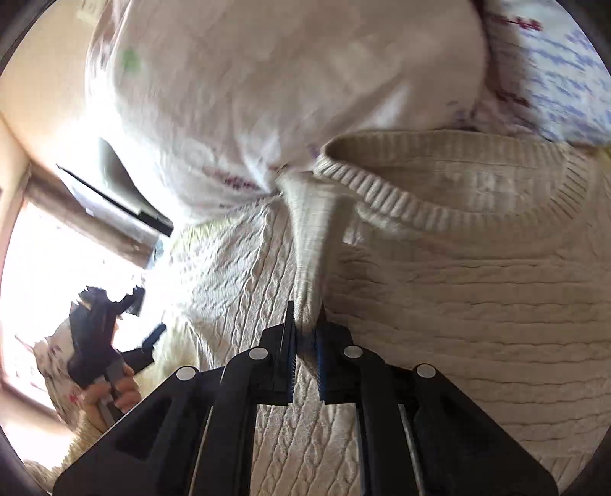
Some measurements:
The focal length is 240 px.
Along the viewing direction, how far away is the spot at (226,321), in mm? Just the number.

157

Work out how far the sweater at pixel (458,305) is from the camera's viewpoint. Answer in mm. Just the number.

80

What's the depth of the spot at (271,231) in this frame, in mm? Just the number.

171

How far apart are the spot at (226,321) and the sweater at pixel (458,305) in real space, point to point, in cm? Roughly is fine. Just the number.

15

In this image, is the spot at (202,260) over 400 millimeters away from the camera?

No.

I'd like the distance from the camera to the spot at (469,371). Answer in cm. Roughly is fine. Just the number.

6

